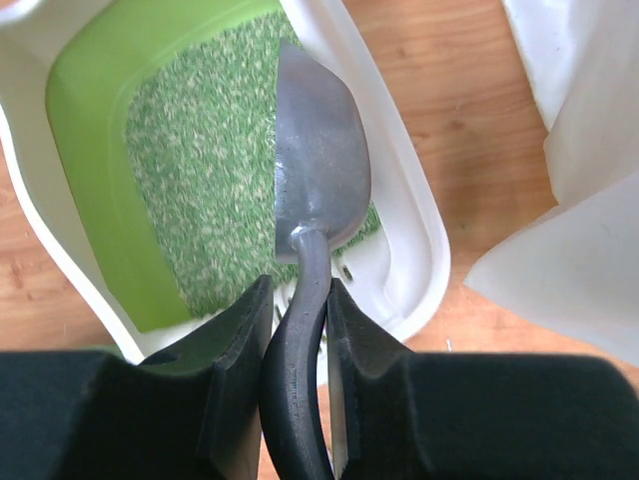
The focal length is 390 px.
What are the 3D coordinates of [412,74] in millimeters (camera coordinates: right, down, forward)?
(87, -146, 348)

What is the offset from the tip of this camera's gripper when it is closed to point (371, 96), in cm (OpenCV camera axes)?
(4.4, -11.6, 11.6)

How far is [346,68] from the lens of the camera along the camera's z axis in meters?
0.268

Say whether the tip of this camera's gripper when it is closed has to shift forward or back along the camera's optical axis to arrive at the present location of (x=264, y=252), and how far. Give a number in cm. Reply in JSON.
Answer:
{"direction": "forward", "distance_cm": 22.3}

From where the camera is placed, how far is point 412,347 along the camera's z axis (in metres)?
0.347

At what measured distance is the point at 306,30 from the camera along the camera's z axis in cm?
22.2

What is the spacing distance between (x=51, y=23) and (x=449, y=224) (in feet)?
1.177

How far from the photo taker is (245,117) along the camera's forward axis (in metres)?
0.380

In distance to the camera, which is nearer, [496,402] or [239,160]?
[496,402]

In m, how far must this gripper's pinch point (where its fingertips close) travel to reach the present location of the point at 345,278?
0.128

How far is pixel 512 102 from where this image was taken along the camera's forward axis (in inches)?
12.90

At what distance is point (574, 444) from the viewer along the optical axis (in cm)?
2.9

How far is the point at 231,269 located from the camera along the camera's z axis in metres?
0.382

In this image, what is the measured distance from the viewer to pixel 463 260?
1.104 feet

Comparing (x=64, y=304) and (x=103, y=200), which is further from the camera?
(x=64, y=304)

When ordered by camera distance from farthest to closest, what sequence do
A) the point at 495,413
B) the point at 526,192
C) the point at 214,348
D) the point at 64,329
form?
1. the point at 64,329
2. the point at 526,192
3. the point at 214,348
4. the point at 495,413

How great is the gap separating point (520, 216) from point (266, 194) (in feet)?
0.744

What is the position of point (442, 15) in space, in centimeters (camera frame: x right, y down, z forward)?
(11.2, -19.7, 34.2)

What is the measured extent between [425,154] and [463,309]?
0.140 metres

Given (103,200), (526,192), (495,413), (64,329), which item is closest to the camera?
(495,413)

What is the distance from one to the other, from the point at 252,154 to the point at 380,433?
0.351m

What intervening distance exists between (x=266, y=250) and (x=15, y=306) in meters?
0.339

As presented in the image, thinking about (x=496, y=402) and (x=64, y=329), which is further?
(x=64, y=329)

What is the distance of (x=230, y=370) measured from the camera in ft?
0.241

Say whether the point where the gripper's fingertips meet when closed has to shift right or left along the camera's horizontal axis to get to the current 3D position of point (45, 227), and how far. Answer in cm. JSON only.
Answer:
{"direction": "left", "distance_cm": 18.8}

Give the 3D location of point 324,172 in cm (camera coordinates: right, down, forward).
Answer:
(0.3, -2.4, 14.5)

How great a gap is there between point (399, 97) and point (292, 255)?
10.10 inches
